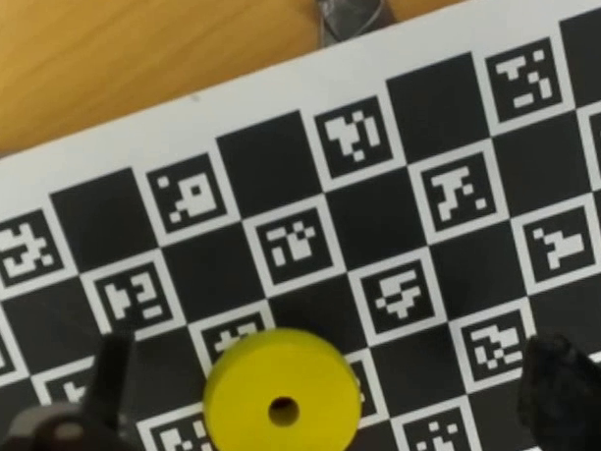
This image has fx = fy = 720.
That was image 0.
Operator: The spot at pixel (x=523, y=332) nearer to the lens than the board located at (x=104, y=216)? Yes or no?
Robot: no
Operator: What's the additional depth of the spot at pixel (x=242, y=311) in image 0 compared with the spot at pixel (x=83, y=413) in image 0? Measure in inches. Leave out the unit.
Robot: 2.3
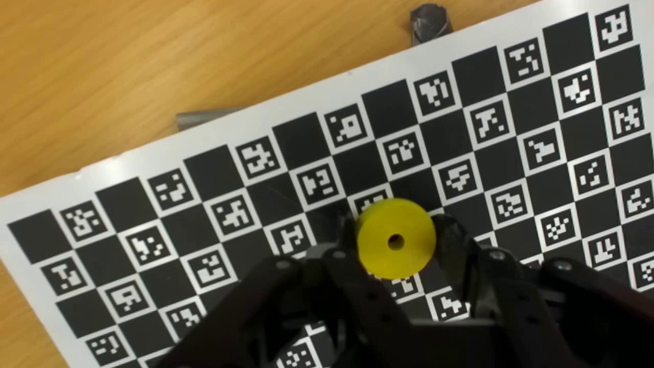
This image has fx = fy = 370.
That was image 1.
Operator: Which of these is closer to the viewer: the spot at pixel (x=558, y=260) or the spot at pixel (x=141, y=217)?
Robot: spot at pixel (x=558, y=260)
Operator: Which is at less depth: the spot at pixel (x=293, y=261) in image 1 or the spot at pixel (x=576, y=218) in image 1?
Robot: spot at pixel (x=293, y=261) in image 1
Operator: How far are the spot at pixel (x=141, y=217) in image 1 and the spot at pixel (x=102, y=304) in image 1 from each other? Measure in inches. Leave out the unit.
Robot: 1.8
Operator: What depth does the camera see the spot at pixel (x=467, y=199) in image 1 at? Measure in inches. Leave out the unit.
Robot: 6.8
